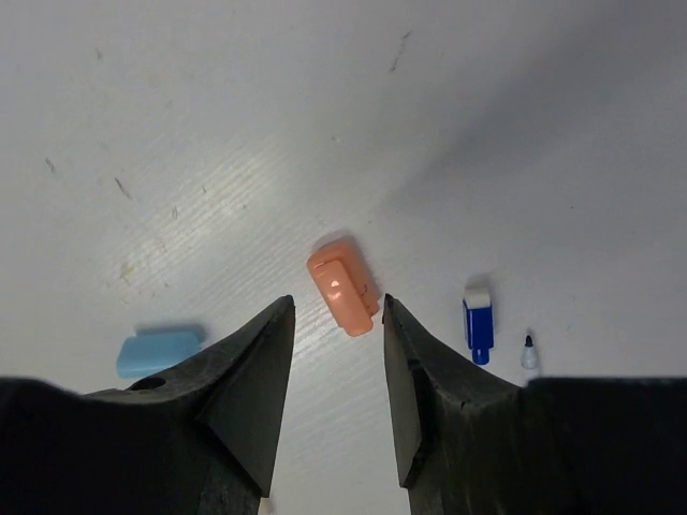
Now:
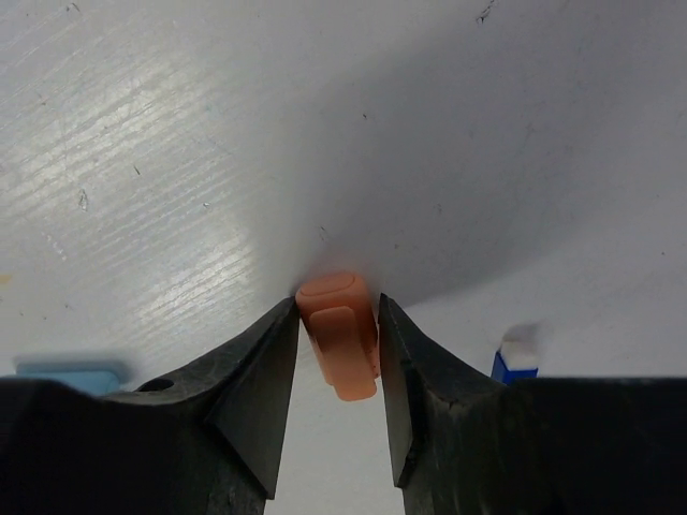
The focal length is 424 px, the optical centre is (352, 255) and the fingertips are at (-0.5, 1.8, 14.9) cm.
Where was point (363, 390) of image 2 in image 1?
[362, 325]
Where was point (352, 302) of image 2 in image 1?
[347, 260]
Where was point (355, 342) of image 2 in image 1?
[351, 289]
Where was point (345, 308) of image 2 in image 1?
[342, 266]
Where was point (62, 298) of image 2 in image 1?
[164, 280]
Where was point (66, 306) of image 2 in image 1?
[166, 285]
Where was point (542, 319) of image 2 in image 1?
[493, 269]
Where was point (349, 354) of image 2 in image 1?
[349, 299]
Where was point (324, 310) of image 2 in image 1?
[327, 270]
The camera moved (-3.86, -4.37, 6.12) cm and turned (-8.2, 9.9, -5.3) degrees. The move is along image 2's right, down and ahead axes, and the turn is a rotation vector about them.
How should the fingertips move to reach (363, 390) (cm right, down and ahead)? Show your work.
In image 1: (362, 325)
Lens distortion: small
With the camera's turn undone = (362, 325) rotated by (8.2, -9.9, 5.3) degrees = (285, 261)
Shift in y = 261 - 390 = -129 px
Pixels from centre = 261 - 255 = 6 px
Depth = (focal length · move down - pixels from centre · move ahead) / shift = (424 · (-4.37) - 6 · 6.12) / (-129) = (-1852.88 - 36.72) / (-129) = -1889.6 / (-129) = 14.6 cm
Right of the camera = (x - centre x) · depth / focal length = (363 - 352) · 14.6 / 424 = 0.4 cm
Down from the camera = (y - centre y) · depth / focal length = (390 - 255) · 14.6 / 424 = 4.6 cm
Offset = (right, down, depth) - fingertips = (0.4, 4.6, 14.6) - (-0.5, 1.8, 14.9) = (0.9, 2.8, -0.3) cm
Between the fingers? maybe
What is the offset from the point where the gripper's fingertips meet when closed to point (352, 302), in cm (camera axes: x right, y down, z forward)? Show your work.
In image 1: (347, 260)
Lens distortion: small
With the camera's turn undone = (347, 260) rotated by (8.2, -9.9, 5.3) degrees = (275, 195)
Shift in y = 195 - 302 = -107 px
Pixels from centre = 195 - 255 = -60 px
Depth = (focal length · move down - pixels from centre · move ahead) / shift = (424 · (-4.37) - (-60) · 6.12) / (-107) = (-1852.88 - (-367.2)) / (-107) = -1485.68 / (-107) = 13.9 cm
Right of the camera = (x - centre x) · depth / focal length = (352 - 352) · 13.9 / 424 = 0.0 cm
Down from the camera = (y - centre y) · depth / focal length = (302 - 255) · 13.9 / 424 = 1.5 cm
Offset = (right, down, depth) - fingertips = (0.0, 1.5, 13.9) - (-0.5, 1.8, 14.9) = (0.5, -0.3, -1.0) cm
Between the fingers? maybe
